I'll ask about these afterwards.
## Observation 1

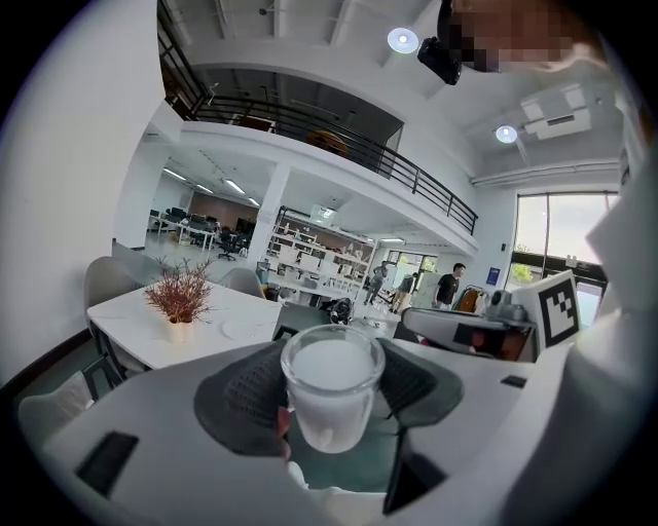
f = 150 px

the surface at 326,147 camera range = 276 centimetres.
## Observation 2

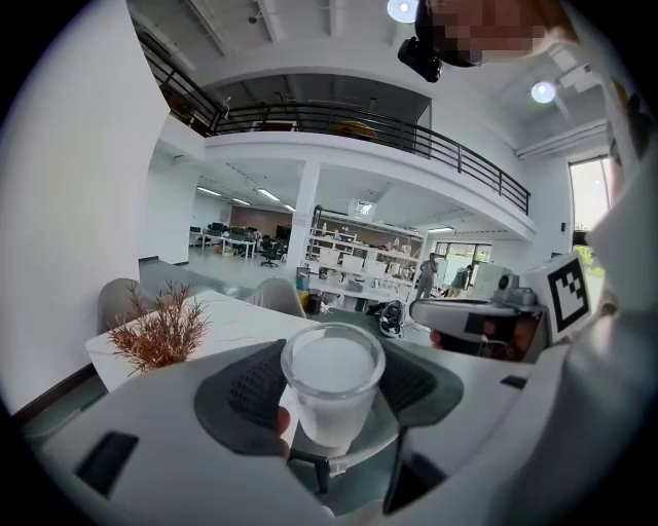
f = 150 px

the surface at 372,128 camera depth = 236 centimetres.
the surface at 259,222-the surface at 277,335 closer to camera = The surface at 277,335.
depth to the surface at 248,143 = 221 centimetres.
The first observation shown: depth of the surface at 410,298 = 535 centimetres.
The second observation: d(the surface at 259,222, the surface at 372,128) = 501 centimetres.
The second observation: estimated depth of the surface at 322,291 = 241 centimetres.
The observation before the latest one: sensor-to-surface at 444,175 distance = 333 centimetres.
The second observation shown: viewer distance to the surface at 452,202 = 234 centimetres.
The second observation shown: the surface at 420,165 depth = 204 centimetres.
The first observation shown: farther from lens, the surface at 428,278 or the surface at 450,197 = The surface at 428,278.
